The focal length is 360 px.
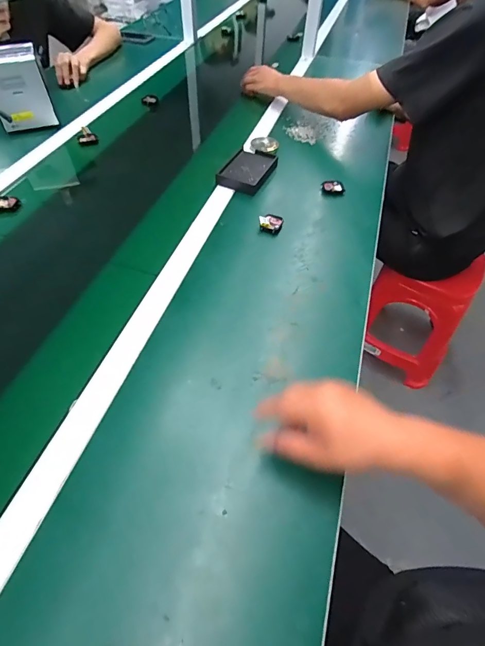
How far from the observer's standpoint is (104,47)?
1210 mm

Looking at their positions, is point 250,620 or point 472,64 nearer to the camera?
point 250,620

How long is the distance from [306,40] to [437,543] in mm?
1582

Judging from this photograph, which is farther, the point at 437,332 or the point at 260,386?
the point at 437,332

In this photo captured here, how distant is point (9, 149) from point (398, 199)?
1000 millimetres

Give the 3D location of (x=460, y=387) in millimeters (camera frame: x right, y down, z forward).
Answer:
(750, 223, 1238)

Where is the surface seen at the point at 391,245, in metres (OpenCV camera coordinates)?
(0.421, -0.220, 1.018)

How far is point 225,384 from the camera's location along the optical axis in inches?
18.81

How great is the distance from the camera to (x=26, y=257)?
0.700 metres

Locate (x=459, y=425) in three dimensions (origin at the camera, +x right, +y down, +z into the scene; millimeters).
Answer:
(743, 350, 1230)

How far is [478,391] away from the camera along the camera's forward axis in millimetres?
1234

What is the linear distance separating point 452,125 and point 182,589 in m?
0.968

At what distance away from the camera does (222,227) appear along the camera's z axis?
2.228ft

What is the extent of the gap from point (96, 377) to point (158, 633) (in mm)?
280

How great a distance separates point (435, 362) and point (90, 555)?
1.180 meters

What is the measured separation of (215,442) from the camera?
1.443ft

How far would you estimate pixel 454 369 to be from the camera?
124.1cm

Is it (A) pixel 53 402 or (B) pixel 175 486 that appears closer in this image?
(B) pixel 175 486

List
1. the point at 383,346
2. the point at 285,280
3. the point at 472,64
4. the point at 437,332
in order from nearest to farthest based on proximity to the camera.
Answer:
the point at 285,280 → the point at 472,64 → the point at 437,332 → the point at 383,346

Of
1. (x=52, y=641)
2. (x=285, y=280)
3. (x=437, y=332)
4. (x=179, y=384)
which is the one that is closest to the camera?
(x=52, y=641)

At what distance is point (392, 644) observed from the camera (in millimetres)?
367

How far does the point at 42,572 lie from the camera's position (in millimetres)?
355

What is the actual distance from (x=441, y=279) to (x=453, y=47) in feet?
1.809
